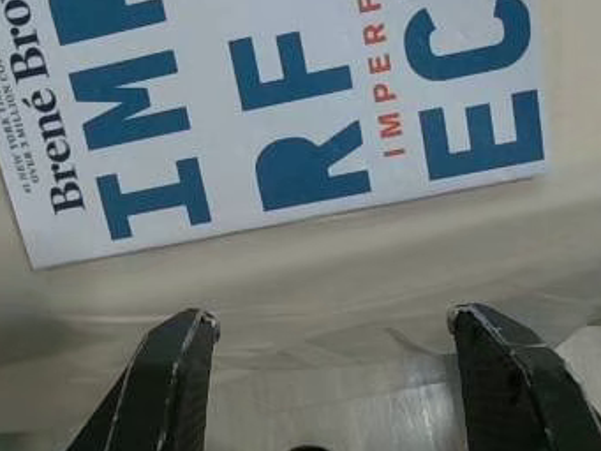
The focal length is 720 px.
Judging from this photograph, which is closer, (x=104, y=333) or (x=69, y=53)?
(x=69, y=53)

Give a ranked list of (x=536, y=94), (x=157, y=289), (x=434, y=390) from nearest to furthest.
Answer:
1. (x=536, y=94)
2. (x=157, y=289)
3. (x=434, y=390)

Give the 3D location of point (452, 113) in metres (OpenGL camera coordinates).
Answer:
(0.055, 0.040, -0.259)

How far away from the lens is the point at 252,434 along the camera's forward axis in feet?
2.35

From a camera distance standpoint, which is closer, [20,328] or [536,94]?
[536,94]

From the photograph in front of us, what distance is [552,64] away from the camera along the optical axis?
0.27 meters

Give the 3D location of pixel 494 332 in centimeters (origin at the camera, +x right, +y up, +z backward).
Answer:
(2.7, -1.5, -9.9)

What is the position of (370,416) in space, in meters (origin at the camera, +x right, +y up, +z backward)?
(0.072, -0.196, -0.718)

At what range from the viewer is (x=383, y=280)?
0.29 metres

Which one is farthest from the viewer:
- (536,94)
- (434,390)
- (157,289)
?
(434,390)

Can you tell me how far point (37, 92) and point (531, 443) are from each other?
234 mm

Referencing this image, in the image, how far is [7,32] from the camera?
0.26 meters

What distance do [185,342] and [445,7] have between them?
193 millimetres

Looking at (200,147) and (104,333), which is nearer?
(200,147)

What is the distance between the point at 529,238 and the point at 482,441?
0.650 feet

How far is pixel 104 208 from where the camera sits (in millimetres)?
275

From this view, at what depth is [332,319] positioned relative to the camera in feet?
1.03

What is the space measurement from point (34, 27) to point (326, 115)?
4.37 inches

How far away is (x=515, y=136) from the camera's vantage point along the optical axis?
0.850 feet

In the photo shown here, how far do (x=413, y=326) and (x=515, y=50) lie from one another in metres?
0.14

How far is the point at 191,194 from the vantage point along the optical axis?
0.889 ft

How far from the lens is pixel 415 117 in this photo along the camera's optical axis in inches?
10.26

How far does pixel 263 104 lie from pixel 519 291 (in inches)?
5.59
